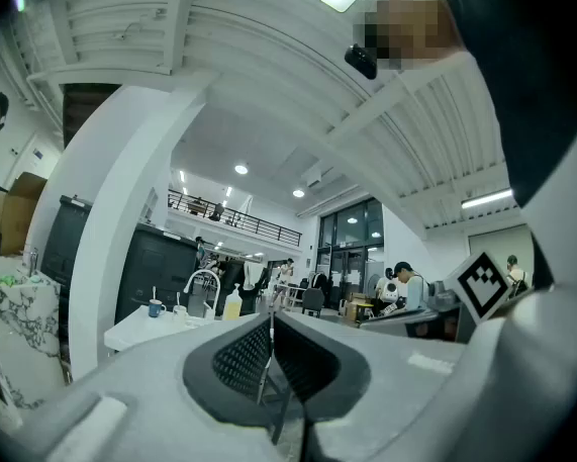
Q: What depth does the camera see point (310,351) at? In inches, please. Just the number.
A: 2.4
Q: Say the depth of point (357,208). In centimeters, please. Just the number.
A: 632.0
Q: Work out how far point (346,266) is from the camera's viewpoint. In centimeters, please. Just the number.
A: 585.1
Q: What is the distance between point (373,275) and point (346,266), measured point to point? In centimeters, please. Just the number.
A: 124.9
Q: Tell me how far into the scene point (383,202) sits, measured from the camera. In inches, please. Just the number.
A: 100.5
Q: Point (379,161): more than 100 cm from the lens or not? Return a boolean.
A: True
